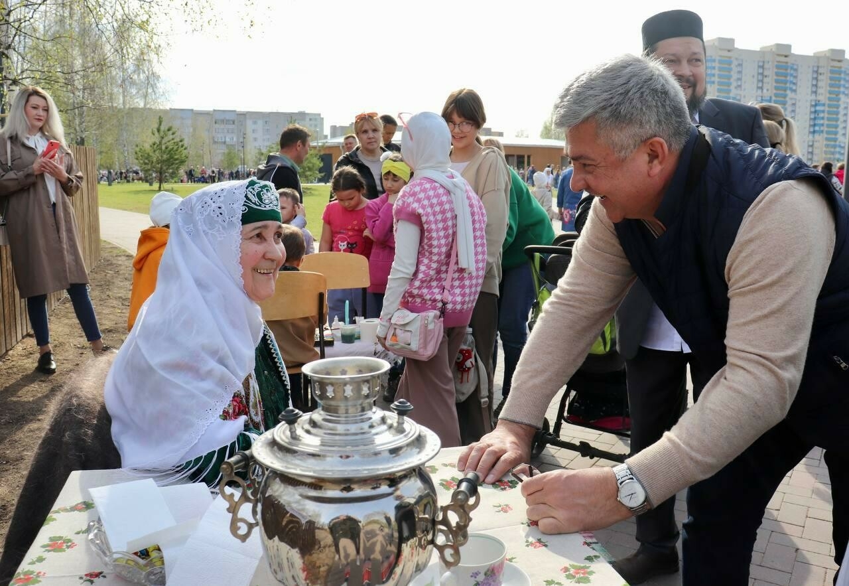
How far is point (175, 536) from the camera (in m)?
1.416
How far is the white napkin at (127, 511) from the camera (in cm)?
141.3
